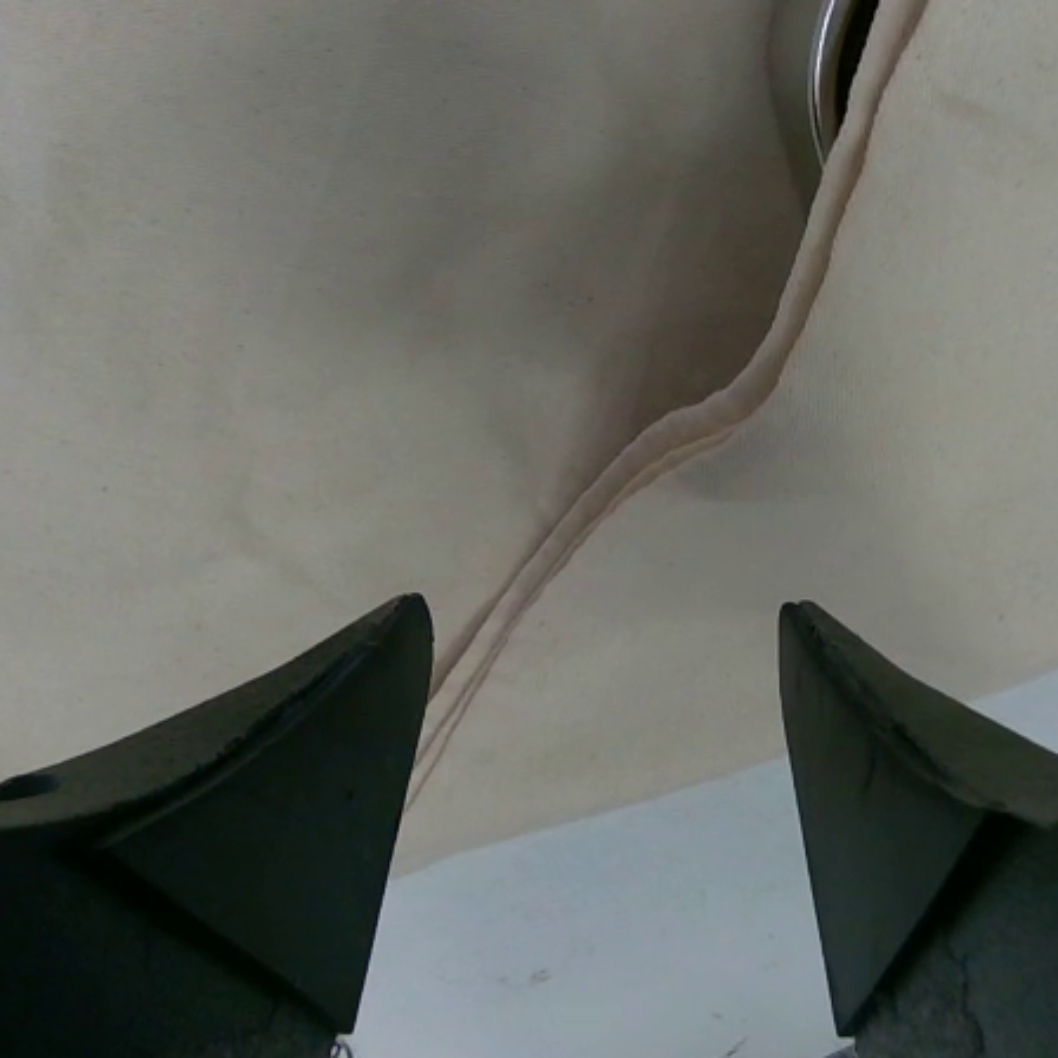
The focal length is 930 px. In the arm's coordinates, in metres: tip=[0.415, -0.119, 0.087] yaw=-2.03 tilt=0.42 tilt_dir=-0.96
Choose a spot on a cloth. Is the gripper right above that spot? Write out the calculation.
Cloth: pixel (341, 270)
Going straight down, the gripper lands at: (554, 434)
Gap right in the picture ≈ -0.041 m
Gap up in the picture ≈ 0.040 m
Picture right, in the arm's axes = (cos(yaw), sin(yaw)) = (cos(-2.03), sin(-2.03)) = (-0.443, -0.896)
Picture up, in the arm's axes = (-sin(yaw), cos(yaw)) = (0.896, -0.443)
Move = gap right · picture right + gap up · picture up = -0.041 · (-0.443, -0.896) + 0.040 · (0.896, -0.443) = (0.054, 0.019) m
New position = tip + move = (0.415, -0.119) + (0.054, 0.019) = (0.469, -0.100) m
Distance to move = √(0.054² + 0.019²) = 0.057 m
Lined up (within 0.02 m)? 0.057 ≥ 0.02, so no
